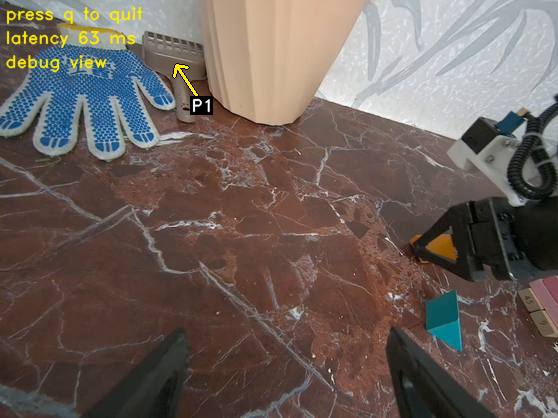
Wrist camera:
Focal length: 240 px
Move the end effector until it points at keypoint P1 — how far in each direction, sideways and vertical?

5.8 inches to the left, then 3.9 inches up

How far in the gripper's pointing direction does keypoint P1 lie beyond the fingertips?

12.5 inches

